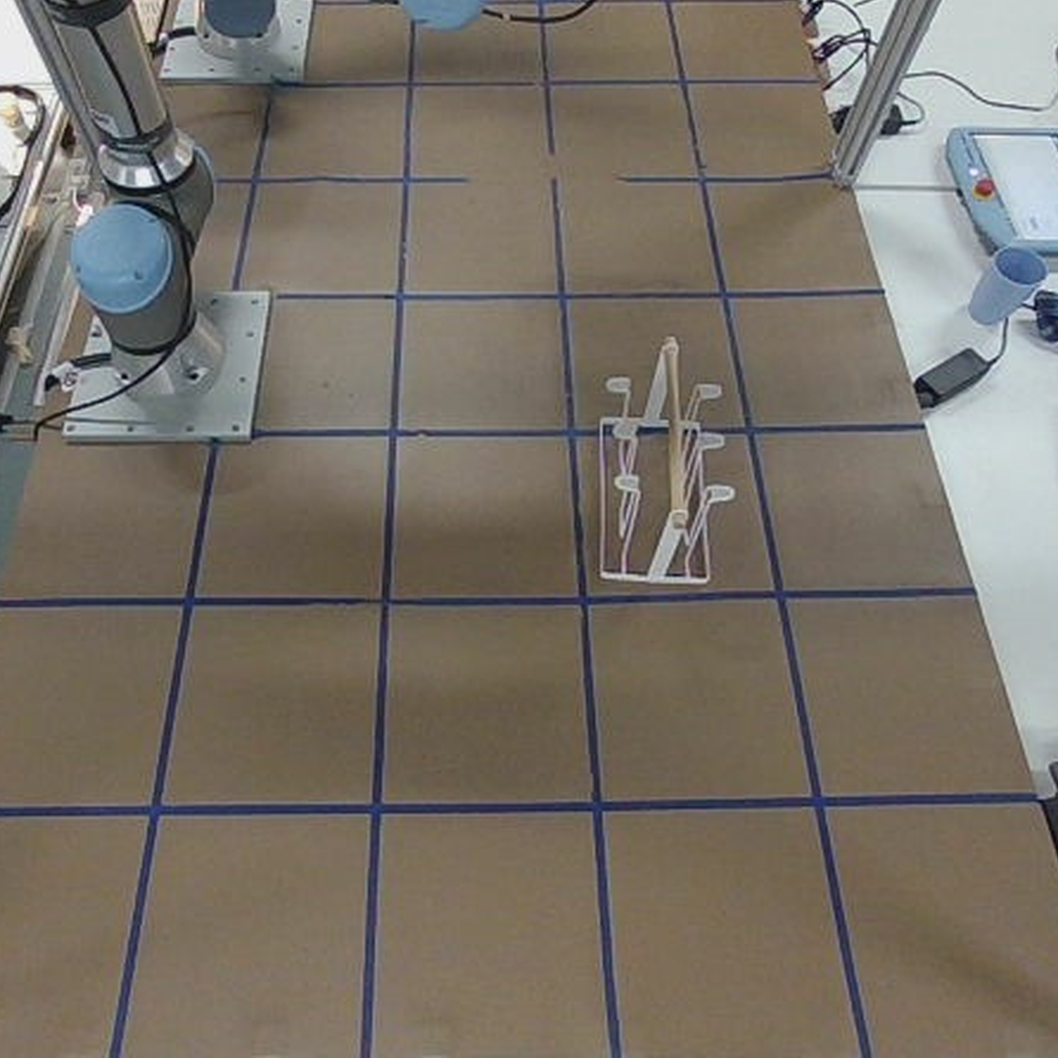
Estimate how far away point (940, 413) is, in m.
1.28
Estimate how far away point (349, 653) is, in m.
1.03
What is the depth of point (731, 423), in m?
1.19
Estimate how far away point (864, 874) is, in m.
0.91
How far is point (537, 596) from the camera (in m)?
1.06
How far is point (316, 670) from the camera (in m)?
1.02
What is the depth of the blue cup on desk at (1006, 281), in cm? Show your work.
True size ≈ 12.9 cm
Edges: (978, 315), (1034, 247)
Apparent size = √((1034 − 978)² + (315 − 247)²) = 88 px
Focal length ≈ 880 px
Distance = focal length × true size / apparent size = 880 × 12.9 / 88 = 129.0 cm
